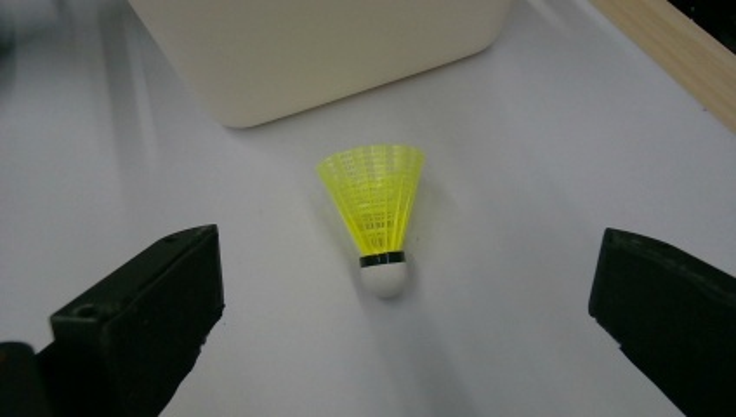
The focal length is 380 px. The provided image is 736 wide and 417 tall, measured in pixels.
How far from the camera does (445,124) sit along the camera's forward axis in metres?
0.280

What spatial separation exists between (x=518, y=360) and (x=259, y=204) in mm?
184

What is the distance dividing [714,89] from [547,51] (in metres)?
0.148

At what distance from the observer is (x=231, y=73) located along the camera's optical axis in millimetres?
227

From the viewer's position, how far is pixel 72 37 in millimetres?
332

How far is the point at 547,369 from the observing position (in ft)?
0.666

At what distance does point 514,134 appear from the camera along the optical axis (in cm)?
27.4

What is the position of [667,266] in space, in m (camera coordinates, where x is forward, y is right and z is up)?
(0.066, 0.053, -0.010)

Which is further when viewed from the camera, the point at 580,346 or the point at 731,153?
the point at 731,153

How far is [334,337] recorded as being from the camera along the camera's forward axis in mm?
214

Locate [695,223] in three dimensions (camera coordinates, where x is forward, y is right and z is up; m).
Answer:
(0.240, 0.210, -0.010)

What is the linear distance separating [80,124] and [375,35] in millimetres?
237

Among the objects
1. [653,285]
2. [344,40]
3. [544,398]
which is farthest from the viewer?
[344,40]

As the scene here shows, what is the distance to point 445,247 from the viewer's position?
237 millimetres

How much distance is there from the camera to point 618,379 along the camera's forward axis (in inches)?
7.87

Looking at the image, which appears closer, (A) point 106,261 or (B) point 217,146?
(A) point 106,261

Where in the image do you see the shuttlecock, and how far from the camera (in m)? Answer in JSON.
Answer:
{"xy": [374, 216], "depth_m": 0.208}

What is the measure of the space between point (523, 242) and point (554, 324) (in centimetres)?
5.1
